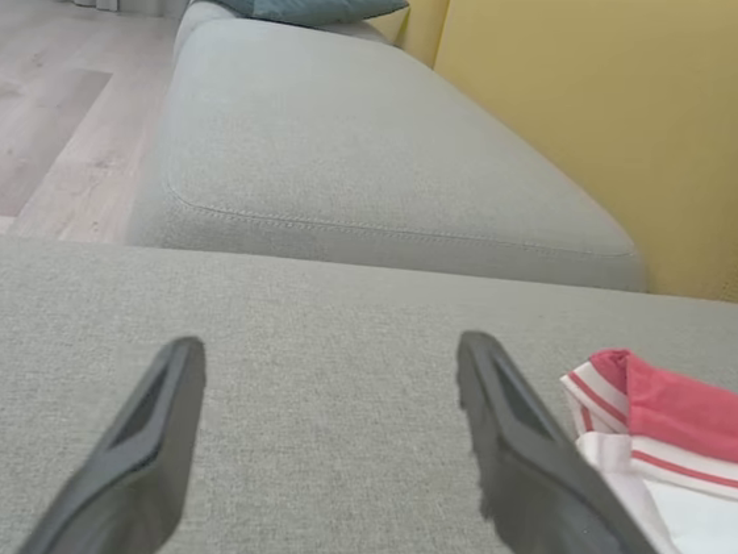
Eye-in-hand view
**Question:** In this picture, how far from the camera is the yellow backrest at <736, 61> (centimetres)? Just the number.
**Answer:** 70.9

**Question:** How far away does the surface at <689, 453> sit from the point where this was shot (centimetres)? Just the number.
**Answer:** 27.4

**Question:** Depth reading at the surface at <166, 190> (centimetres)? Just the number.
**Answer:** 62.9

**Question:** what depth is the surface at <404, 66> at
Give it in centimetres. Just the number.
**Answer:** 134.6

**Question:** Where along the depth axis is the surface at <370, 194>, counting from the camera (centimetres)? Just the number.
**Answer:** 66.1

